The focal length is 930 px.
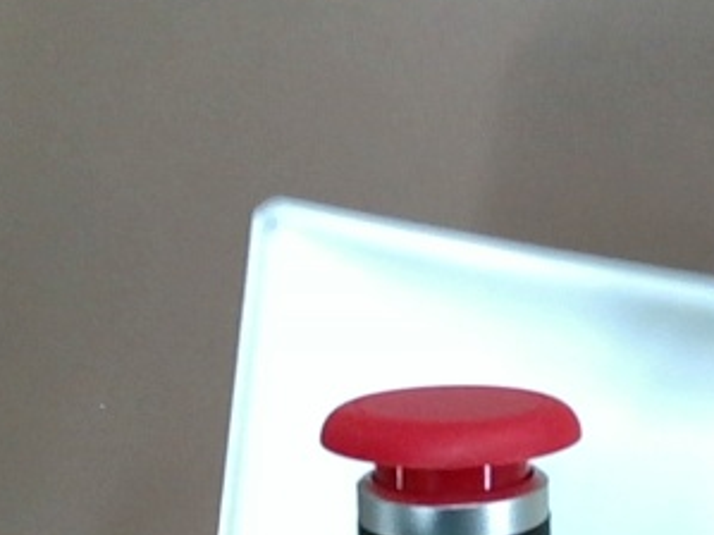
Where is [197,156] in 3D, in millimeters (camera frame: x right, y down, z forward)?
(-67, -47, 428)

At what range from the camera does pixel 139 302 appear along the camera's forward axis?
0.439m

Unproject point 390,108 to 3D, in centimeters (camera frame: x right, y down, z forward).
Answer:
(1.6, -6.7, 41.0)

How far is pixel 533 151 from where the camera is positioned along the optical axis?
1.314 ft

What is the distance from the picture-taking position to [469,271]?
26.2 cm

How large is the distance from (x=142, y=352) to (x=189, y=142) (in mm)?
97

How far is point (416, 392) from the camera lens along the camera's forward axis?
15.8 cm

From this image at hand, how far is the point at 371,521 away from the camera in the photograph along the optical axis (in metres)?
0.138

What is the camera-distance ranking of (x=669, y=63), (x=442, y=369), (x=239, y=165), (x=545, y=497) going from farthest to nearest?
(x=239, y=165) → (x=669, y=63) → (x=442, y=369) → (x=545, y=497)

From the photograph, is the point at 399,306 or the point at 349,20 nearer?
the point at 399,306

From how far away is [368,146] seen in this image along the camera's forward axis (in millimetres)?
413

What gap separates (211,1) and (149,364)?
160mm

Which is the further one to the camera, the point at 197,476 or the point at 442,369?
the point at 197,476

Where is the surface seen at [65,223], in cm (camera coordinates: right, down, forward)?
(-12.6, -1.8, 44.1)

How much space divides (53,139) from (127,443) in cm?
13.8

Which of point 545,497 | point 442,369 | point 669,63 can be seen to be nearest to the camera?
point 545,497

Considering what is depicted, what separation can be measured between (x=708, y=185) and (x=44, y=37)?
0.290m

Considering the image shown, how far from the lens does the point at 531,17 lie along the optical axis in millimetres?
395

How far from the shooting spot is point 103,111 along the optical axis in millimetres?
433

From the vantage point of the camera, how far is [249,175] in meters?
0.424

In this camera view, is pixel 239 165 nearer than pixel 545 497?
No

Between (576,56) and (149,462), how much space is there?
267 millimetres

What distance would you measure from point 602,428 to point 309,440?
0.086m
